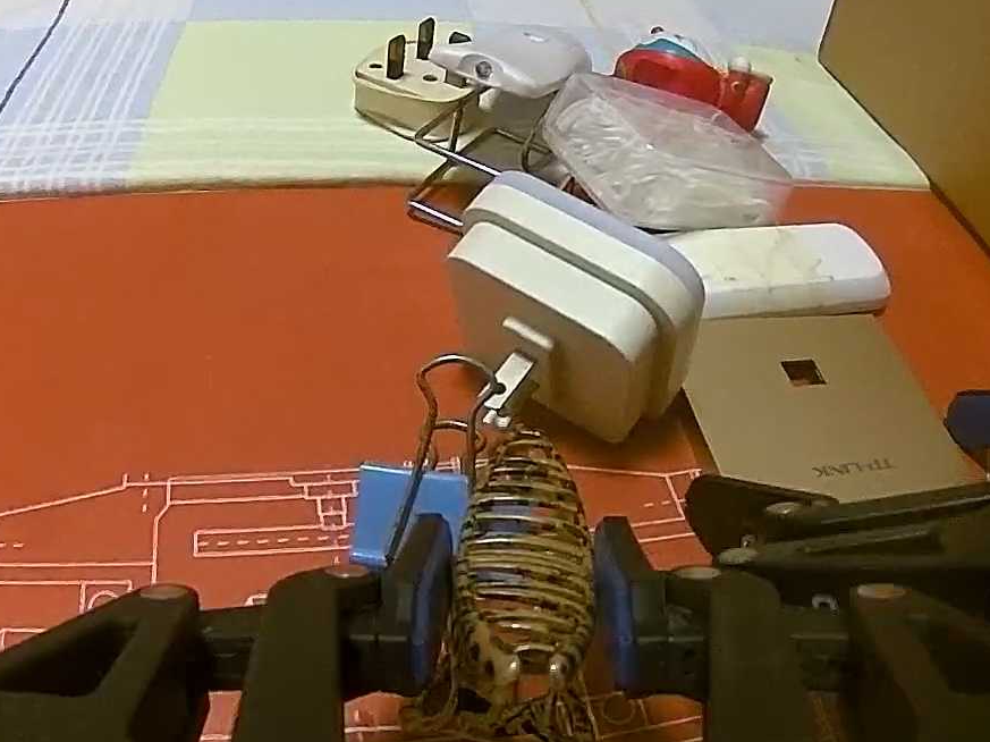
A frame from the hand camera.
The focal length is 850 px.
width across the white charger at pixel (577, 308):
63 millimetres.
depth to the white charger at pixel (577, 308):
193 millimetres.
